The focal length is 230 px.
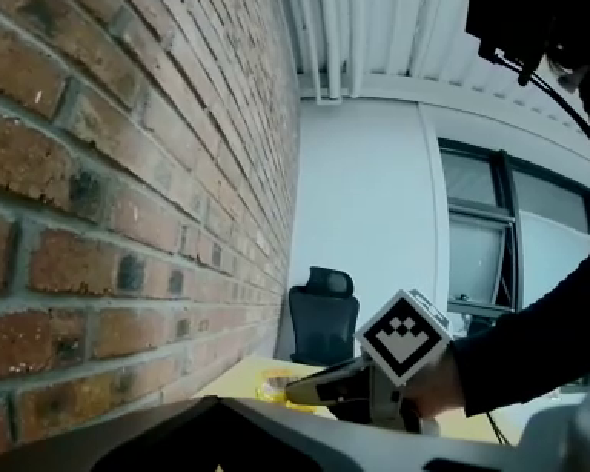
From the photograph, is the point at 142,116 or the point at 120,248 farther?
the point at 142,116

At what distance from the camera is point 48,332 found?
0.09m

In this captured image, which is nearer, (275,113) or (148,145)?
(148,145)

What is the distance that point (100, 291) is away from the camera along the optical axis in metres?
0.14

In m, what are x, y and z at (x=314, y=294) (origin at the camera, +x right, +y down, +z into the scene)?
(0.130, 0.361, 1.473)

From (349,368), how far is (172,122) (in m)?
0.35

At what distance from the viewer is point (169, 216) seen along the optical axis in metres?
0.25

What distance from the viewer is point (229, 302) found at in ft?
1.55

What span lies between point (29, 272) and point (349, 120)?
232.8 centimetres

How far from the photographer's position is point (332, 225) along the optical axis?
5.862 ft

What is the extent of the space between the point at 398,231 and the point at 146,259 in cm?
180.3

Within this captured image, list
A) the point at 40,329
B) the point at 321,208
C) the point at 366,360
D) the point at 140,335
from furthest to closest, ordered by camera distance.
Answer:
the point at 321,208 > the point at 366,360 > the point at 140,335 > the point at 40,329

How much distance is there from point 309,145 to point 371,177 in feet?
1.82

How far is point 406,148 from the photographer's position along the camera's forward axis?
6.476 feet

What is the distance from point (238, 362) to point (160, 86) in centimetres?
62.8

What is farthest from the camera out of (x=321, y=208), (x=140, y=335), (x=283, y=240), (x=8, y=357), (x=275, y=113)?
(x=321, y=208)

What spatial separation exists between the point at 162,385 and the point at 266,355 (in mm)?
917

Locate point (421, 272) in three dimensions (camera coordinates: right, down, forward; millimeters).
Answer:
(913, 228, 1672)

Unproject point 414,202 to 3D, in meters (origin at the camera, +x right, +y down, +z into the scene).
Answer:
(0.904, -0.271, 1.830)

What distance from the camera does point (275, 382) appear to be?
270 mm

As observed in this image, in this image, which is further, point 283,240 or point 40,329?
point 283,240

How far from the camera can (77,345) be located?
0.364ft

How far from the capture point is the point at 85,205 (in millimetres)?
130
